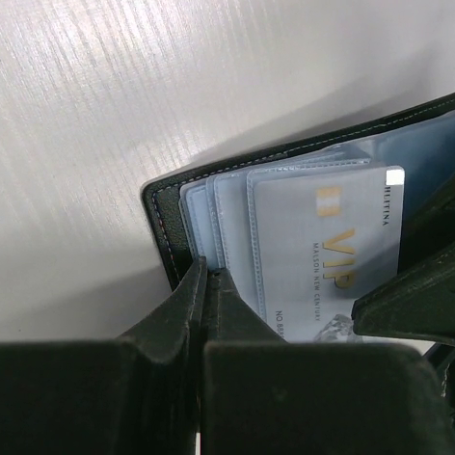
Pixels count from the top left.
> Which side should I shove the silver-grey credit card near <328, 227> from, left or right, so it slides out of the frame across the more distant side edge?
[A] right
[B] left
[A]
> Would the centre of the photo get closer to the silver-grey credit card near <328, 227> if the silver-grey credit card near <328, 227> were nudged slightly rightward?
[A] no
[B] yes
[A]
